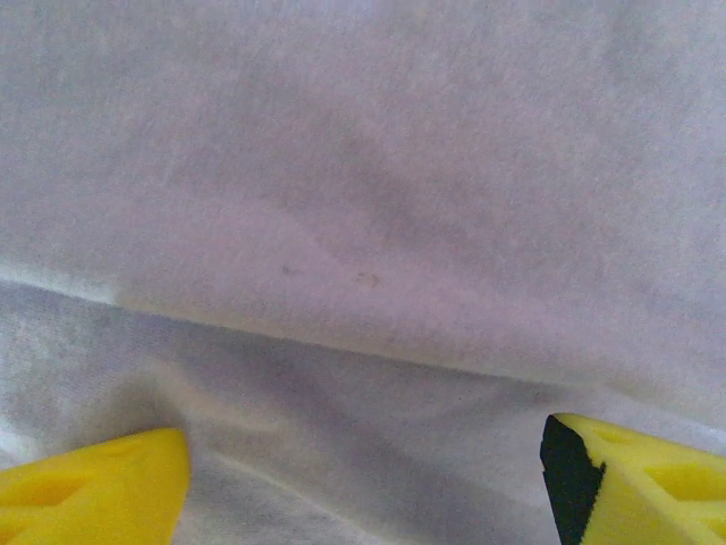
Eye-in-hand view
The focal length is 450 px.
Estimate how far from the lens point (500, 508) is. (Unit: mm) 112
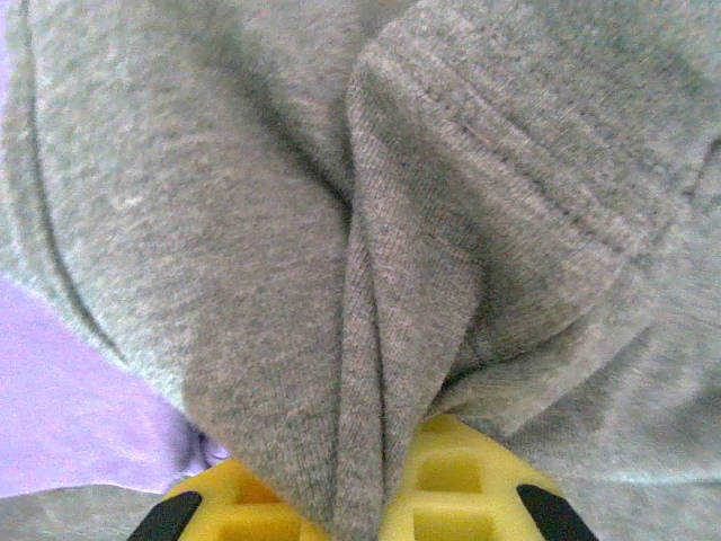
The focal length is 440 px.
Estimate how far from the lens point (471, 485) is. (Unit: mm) 66
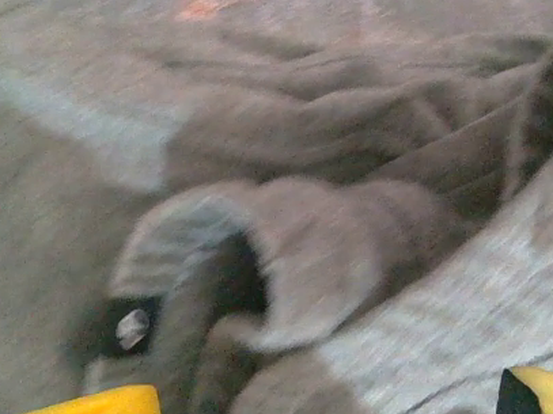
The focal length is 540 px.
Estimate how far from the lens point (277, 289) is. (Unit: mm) 109
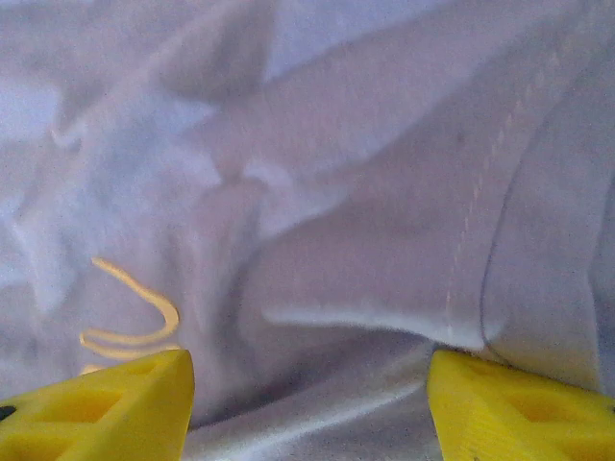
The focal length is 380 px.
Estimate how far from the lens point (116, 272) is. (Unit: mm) 116
